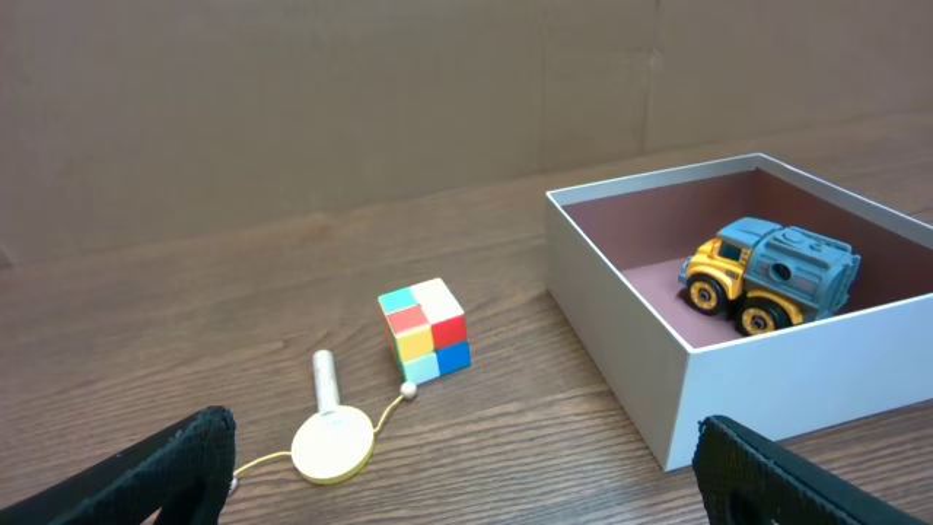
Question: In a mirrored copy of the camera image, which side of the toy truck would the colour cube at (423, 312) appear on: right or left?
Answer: right

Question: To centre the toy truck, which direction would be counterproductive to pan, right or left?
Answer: left

